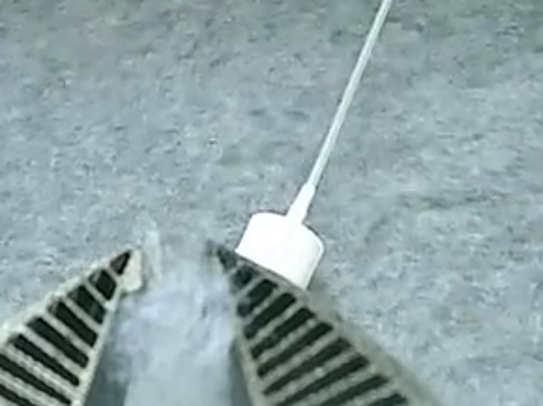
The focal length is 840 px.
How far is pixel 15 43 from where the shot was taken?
32.8 centimetres

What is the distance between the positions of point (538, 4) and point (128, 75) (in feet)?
0.493

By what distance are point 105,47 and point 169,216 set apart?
0.086 metres

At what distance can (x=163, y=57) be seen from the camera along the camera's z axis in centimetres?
31.4

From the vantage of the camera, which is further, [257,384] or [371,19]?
[371,19]

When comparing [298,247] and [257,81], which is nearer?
[298,247]

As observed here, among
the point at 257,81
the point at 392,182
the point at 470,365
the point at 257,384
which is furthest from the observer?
the point at 257,81

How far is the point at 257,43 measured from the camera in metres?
0.312

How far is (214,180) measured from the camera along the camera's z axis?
27.9 cm

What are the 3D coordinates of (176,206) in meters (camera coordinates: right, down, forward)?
(-0.031, 0.001, 0.275)

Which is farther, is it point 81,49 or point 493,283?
point 81,49

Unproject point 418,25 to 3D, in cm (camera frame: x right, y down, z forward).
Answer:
(5.3, -6.4, 30.8)

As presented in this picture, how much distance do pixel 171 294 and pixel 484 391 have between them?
0.134 m

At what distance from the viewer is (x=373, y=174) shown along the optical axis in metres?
0.273

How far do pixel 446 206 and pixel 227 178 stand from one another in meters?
0.069

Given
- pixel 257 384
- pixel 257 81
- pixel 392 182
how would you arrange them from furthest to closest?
1. pixel 257 81
2. pixel 392 182
3. pixel 257 384

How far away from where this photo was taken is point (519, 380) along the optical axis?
23.2 centimetres

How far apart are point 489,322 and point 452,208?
38 mm

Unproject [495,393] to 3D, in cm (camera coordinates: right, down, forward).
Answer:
(5.7, 4.9, 23.1)

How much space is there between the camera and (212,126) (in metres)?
0.292

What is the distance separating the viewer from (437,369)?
236 millimetres

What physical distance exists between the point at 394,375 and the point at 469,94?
0.658ft

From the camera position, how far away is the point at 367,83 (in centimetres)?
29.5
